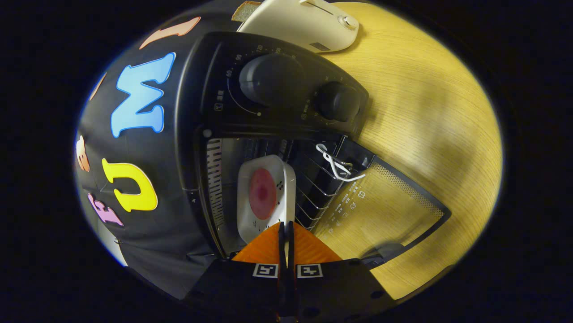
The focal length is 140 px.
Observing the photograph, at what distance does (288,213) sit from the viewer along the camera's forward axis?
0.440ft

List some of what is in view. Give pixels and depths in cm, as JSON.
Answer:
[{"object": "toaster oven", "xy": [277, 85], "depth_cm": 7.2}]

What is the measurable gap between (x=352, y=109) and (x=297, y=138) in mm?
59

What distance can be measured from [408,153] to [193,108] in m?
0.202

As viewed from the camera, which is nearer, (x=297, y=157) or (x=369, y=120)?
(x=369, y=120)

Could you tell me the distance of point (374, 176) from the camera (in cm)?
16.5

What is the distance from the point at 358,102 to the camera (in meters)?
0.111

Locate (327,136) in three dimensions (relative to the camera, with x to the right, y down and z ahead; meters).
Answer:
(0.038, -0.032, 0.142)

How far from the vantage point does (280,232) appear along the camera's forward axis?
0.388 ft

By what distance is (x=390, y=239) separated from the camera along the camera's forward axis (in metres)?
0.125

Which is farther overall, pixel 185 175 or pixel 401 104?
pixel 401 104

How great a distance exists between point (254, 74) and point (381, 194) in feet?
0.626

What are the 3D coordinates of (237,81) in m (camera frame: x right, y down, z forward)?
(-0.031, -0.055, 0.067)

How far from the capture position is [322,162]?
0.175 m

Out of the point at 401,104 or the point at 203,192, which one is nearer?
the point at 203,192

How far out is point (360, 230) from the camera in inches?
6.69

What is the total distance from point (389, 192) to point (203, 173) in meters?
0.195

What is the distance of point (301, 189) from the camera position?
21.5 centimetres
